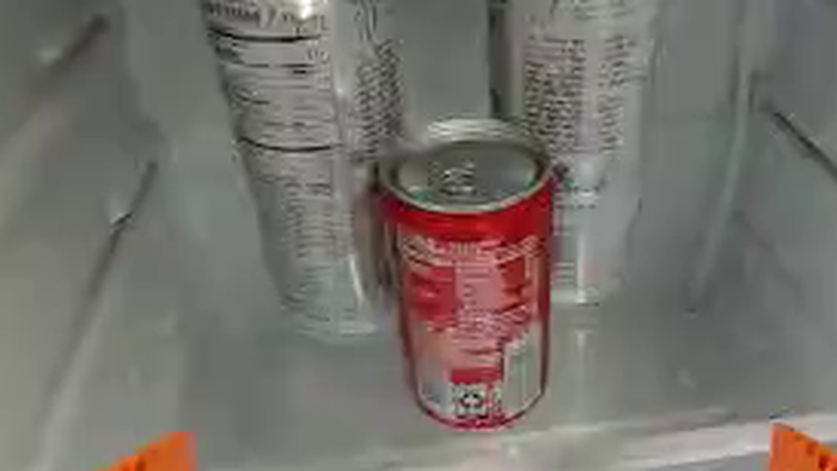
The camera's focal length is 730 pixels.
Work out how far the small red can located at column 468, row 197 is from the camera's viewpoint.
A: 5.8 centimetres
B: 22.2 centimetres
C: 11.3 centimetres
D: 3.0 centimetres
=> B
the small red can located at column 468, row 197, width
A: 2.5 centimetres
B: 4.9 centimetres
=> B
Compute the real length of the small red can located at column 468, row 197.
A: 20.3 centimetres
B: 5.9 centimetres
C: 10.9 centimetres
D: 37.9 centimetres
=> C
